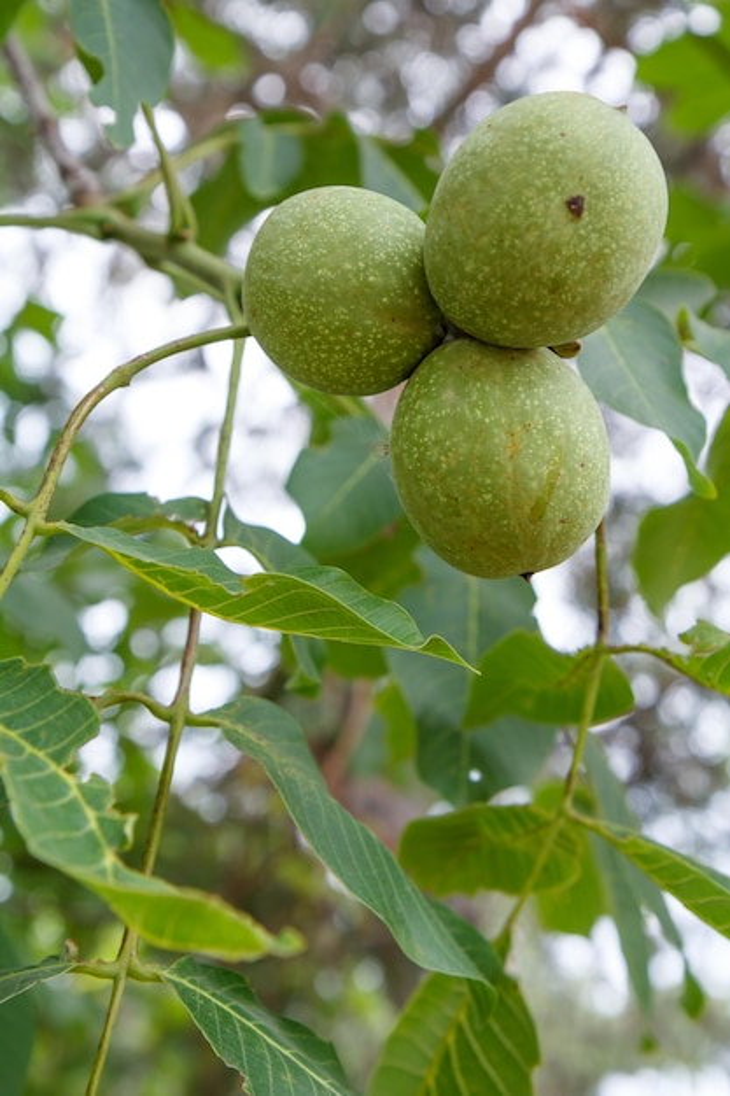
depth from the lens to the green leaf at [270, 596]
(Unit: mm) 336mm
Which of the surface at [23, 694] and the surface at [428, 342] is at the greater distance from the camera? the surface at [428, 342]
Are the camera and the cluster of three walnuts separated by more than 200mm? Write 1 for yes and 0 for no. 1
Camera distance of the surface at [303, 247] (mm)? 368mm
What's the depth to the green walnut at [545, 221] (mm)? 347mm
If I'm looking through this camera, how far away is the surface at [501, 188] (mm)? 348mm
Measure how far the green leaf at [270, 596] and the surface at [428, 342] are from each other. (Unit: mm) 72mm
